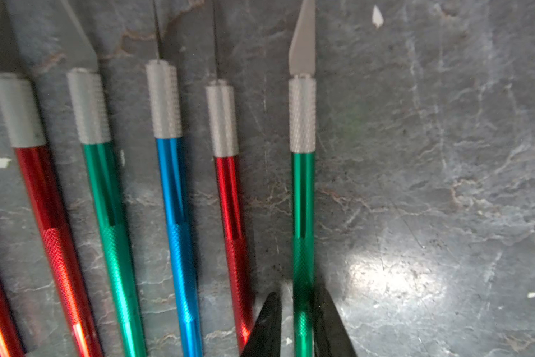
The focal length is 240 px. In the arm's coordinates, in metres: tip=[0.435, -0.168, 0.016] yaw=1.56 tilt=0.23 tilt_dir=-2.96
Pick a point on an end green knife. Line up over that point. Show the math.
End green knife: pixel (303, 209)
Spot straight below the gripper: (296, 309)
Error right in the picture ≈ 0.003 m
Error up in the picture ≈ 0.041 m
Picture right, in the arm's axes = (cos(yaw), sin(yaw)) = (cos(1.56), sin(1.56)) = (0.011, 1.000)
Picture up, in the arm's axes = (-sin(yaw), cos(yaw)) = (-1.000, 0.011)
Move = error right × picture right + error up × picture up = 0.003 × (0.011, 1.000) + 0.041 × (-1.000, 0.011) = (-0.041, 0.003) m
Goal = tip + move = (0.435, -0.168) + (-0.041, 0.003) = (0.394, -0.165) m
Length of the move = √((-0.041)² + 0.003²) = 0.041 m
Lined up to begin with (within 0.02 m)? 0.041 ≥ 0.02, so no
